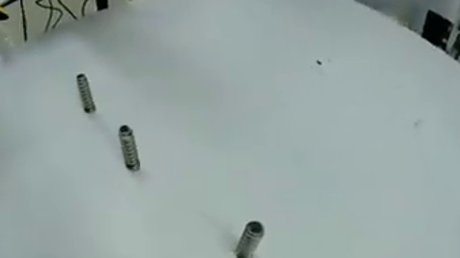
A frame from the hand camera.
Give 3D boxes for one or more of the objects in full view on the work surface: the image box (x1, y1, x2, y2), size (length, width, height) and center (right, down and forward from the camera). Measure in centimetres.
metal spring: [118, 125, 140, 171], [1.6, 1.0, 5.5], [-10.5, 2.3, 28.9] cm

